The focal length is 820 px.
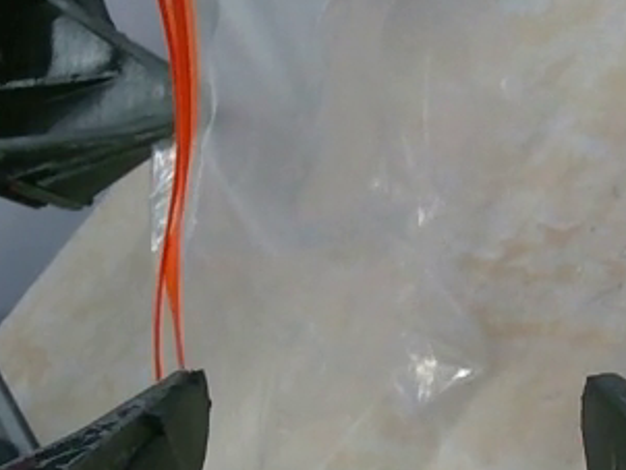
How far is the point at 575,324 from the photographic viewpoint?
0.375m

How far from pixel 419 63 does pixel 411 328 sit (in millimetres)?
219

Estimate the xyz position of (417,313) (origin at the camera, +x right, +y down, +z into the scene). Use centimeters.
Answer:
(5.8, 4.4, 44.4)

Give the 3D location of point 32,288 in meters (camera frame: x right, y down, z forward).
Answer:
(-0.250, 0.050, 0.763)

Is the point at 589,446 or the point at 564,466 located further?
the point at 564,466

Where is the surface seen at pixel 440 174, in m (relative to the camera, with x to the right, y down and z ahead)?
(0.079, -0.037, 0.495)

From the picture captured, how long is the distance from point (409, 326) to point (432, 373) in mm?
37

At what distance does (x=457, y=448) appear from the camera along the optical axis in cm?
37.9

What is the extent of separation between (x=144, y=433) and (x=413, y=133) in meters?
0.432

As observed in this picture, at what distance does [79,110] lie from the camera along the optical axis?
0.277 metres

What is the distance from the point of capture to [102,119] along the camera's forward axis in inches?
10.71

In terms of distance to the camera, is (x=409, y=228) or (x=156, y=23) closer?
(x=409, y=228)

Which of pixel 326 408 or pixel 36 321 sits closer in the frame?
pixel 326 408

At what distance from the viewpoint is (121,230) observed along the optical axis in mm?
716

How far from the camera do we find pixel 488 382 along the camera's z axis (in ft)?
1.277

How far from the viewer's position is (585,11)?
19.49 inches

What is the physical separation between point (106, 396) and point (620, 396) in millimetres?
512

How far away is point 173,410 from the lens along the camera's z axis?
136 mm

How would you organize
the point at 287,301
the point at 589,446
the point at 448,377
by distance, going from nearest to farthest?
the point at 589,446
the point at 448,377
the point at 287,301

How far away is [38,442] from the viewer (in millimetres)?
615

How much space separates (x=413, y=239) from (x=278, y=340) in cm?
10.6

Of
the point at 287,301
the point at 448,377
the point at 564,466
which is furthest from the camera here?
the point at 287,301

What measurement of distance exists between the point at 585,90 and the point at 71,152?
11.90 inches
